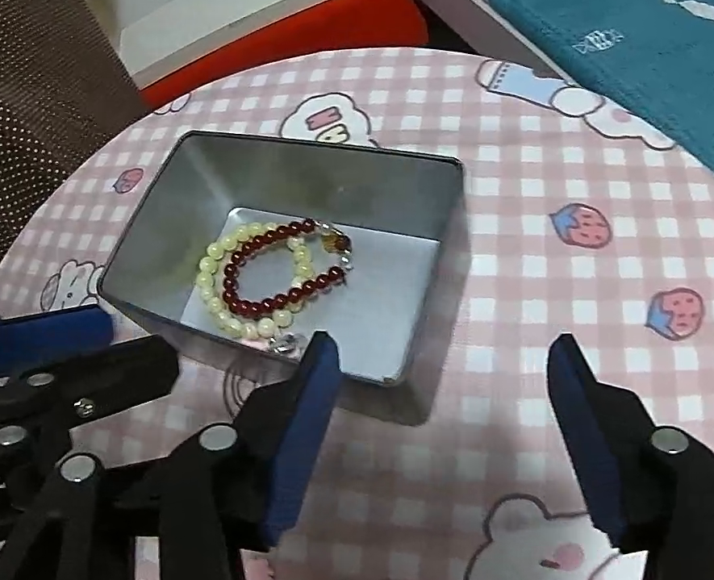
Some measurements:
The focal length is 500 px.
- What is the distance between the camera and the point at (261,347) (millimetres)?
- about 242 millimetres
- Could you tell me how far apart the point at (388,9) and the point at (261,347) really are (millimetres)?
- about 1045 millimetres
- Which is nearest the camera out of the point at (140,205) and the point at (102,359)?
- the point at (102,359)
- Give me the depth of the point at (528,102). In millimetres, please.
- about 277 millimetres
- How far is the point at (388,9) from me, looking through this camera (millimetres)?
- about 1031 millimetres
